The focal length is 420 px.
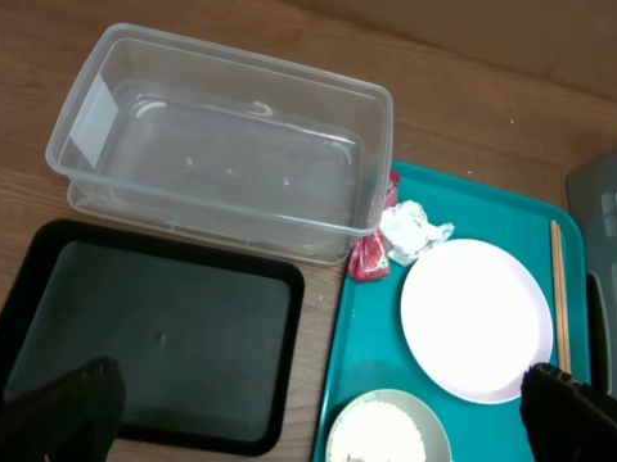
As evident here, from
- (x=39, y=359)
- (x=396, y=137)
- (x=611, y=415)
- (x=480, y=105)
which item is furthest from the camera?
(x=480, y=105)

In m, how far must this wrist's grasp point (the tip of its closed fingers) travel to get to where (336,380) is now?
0.365

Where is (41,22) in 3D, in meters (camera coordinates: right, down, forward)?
(-0.349, -0.274, 0.557)

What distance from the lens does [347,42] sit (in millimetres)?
624

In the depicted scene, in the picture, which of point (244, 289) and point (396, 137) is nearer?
point (244, 289)

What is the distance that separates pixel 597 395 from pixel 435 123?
565 mm

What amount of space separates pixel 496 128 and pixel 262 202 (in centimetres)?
36.7

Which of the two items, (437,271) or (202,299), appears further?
(437,271)

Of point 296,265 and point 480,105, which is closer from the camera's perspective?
point 296,265

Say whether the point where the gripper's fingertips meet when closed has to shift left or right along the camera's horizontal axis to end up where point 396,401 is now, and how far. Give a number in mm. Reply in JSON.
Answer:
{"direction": "right", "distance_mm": 86}

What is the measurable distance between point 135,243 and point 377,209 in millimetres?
261

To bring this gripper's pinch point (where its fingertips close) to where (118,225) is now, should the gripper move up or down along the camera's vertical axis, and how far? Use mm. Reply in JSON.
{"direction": "up", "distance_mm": 40}

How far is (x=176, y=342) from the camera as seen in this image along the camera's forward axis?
1.417 ft

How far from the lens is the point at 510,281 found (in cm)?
50.5

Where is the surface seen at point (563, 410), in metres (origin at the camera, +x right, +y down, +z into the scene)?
(0.049, 0.035, 0.078)

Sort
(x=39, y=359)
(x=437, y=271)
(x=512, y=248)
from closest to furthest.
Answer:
(x=39, y=359)
(x=437, y=271)
(x=512, y=248)

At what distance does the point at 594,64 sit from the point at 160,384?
2.416 feet

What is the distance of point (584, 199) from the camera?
0.550m

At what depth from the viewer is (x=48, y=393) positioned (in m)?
0.074

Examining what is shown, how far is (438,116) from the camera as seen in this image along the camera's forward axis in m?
0.598

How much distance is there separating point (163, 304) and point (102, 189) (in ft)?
0.432

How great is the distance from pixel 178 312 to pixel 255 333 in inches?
3.29

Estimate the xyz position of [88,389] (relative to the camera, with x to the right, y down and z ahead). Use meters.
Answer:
(-0.043, 0.031, 0.082)

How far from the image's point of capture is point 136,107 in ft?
1.705

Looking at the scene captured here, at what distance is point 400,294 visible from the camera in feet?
1.594

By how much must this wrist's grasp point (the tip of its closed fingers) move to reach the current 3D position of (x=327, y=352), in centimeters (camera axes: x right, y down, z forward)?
(1.8, 9.7, 35.6)

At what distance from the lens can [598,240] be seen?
0.514 m
